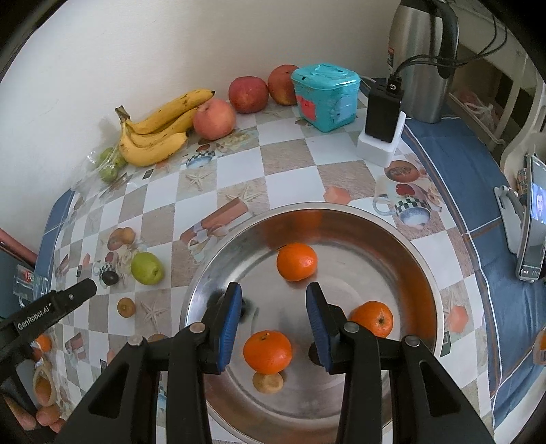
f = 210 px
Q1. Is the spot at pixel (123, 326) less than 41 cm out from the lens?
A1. yes

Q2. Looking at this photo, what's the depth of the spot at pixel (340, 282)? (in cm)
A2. 19.0

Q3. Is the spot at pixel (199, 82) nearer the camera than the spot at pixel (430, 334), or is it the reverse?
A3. spot at pixel (430, 334)

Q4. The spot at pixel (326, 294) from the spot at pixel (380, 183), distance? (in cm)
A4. 14.8

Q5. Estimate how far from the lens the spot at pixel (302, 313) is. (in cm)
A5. 18.6

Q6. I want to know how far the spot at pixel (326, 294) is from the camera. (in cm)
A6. 18.9

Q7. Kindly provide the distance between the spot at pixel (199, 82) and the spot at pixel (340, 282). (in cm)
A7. 44.7

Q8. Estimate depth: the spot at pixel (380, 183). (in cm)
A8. 22.5

